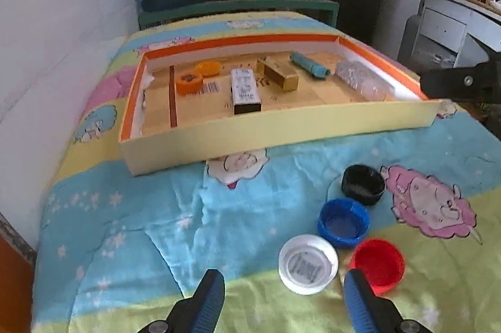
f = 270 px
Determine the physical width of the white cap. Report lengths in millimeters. I'd put it at 31 millimeters.
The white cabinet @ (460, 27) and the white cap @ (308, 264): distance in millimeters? Around 1473 millimeters.
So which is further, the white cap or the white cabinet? I'd go with the white cabinet.
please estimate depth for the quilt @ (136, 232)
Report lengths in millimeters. Its depth is about 148 millimeters.
